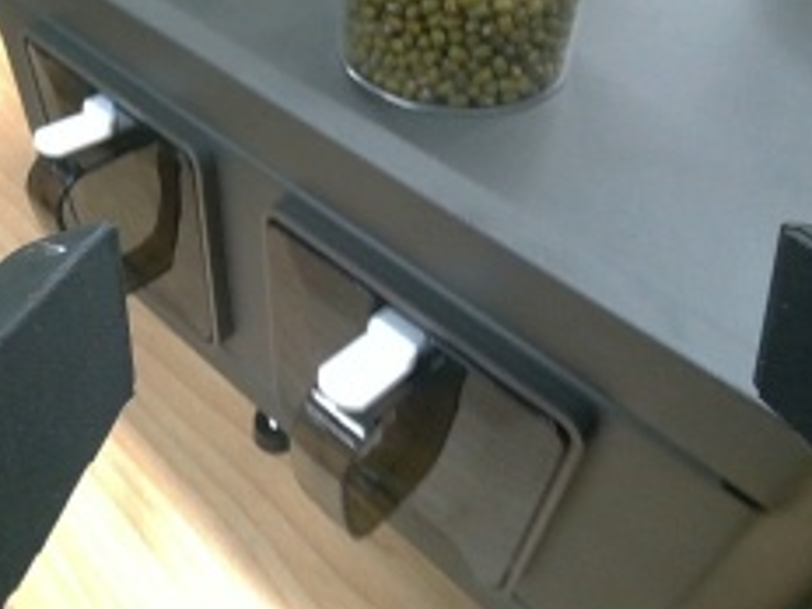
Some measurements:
Prompt: Camera distance of the white lever at [369, 369]?
Response: 15.3 centimetres, roughly.

Prompt: How wide do my fingers need to spread to hold the white lever at [369, 369]?
Response: Close to 1.1 centimetres.

Prompt: Determine the length of the white lever at [369, 369].
Response: Roughly 2.2 centimetres.

